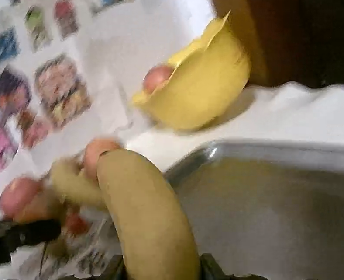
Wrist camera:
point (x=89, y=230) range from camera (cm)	34.9
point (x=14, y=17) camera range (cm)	41.8
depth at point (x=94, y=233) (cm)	34.3
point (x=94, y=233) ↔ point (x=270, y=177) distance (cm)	19.9
